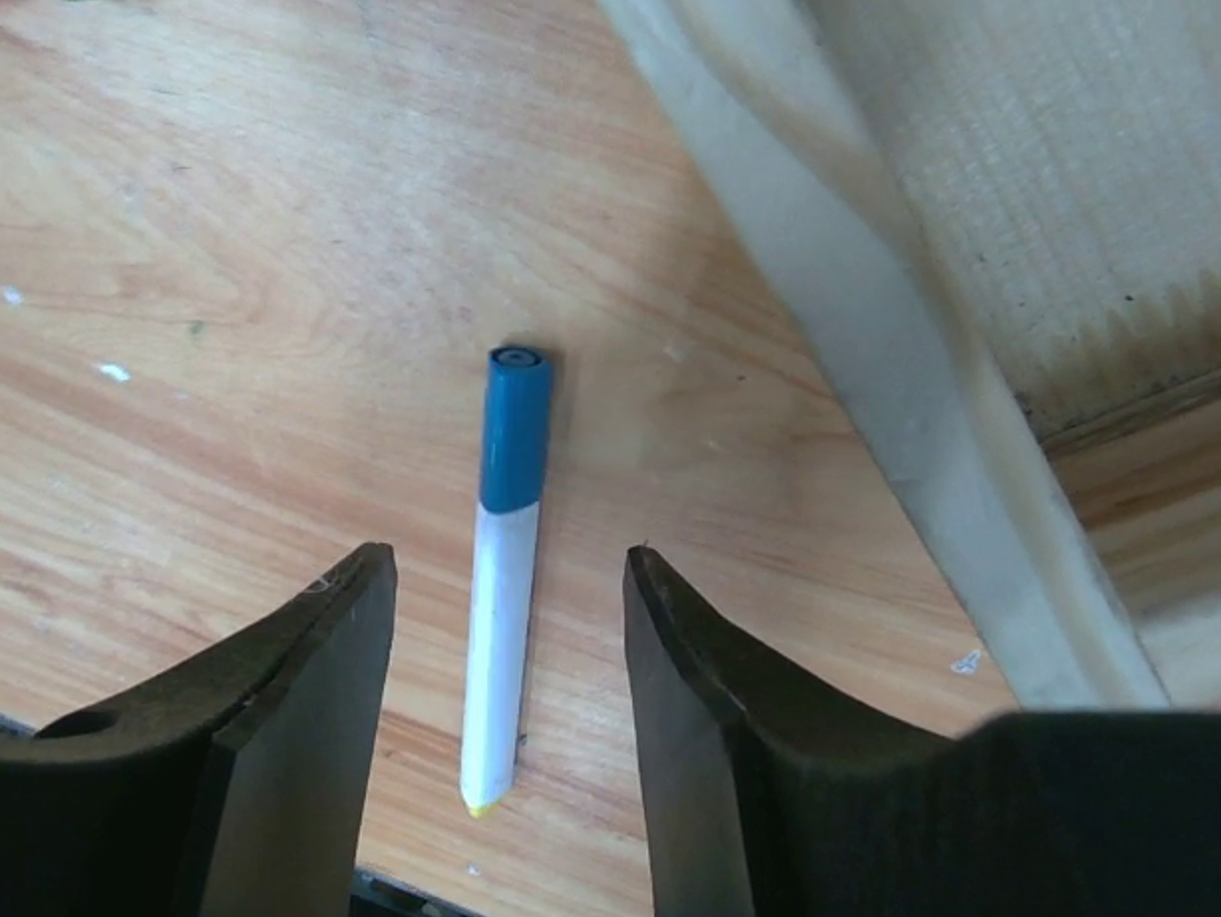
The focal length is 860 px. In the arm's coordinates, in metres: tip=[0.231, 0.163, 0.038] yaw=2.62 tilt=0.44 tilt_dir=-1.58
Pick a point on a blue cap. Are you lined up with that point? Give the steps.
Blue cap: pixel (518, 368)
Where the gripper would land: (536, 507)
Offset right in the image ≈ -0.003 m
Offset up in the image ≈ 0.029 m
Image right, in the arm's axes = (cos(yaw), sin(yaw)) = (cos(2.62), sin(2.62)) = (-0.867, 0.498)
Image up, in the arm's axes = (-sin(yaw), cos(yaw)) = (-0.498, -0.867)
Move = offset right × image right + offset up × image up = -0.003 × (-0.867, 0.498) + 0.029 × (-0.498, -0.867) = (-0.012, -0.027) m
Goal = tip + move = (0.231, 0.163) + (-0.012, -0.027) = (0.219, 0.136) m
Distance to move = √((-0.012)² + (-0.027)²) = 0.030 m
Lined up (within 0.02 m)? 0.030 ≥ 0.02, so no
